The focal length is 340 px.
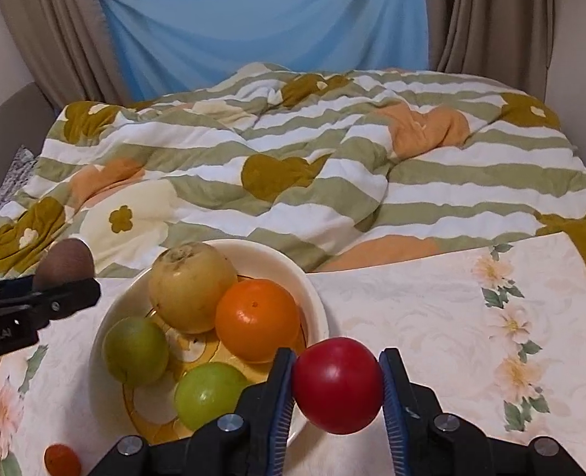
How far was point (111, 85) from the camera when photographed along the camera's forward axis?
122.2 cm

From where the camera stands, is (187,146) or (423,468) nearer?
(423,468)

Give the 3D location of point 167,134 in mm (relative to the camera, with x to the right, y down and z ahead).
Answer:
(-339, -280, 833)

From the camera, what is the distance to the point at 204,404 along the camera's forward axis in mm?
173

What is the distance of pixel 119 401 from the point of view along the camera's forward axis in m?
0.23

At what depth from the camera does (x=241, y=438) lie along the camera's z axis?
0.07 meters

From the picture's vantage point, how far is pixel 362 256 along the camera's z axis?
482 millimetres

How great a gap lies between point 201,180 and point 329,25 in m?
0.90

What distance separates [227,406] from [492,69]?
1.38 m

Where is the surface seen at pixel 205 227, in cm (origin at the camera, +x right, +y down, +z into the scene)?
(-17.2, -2.3, 64.7)

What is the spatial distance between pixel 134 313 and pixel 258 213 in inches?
15.38

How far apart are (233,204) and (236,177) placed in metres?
0.06

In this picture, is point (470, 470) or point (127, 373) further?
point (127, 373)

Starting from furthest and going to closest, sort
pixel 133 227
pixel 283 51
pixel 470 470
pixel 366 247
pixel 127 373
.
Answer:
pixel 283 51 > pixel 133 227 > pixel 366 247 > pixel 127 373 > pixel 470 470

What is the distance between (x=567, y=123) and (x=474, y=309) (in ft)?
3.33

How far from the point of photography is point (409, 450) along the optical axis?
61 millimetres

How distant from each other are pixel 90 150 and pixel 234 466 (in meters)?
1.09

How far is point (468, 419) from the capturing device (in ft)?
0.58

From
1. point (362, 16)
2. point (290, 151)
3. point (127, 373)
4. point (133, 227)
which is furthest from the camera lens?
point (362, 16)

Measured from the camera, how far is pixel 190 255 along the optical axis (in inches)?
9.50

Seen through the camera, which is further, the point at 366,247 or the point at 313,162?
the point at 313,162

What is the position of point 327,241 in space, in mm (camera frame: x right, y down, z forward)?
(52, 5, 512)

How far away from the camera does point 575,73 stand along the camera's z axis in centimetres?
65.9
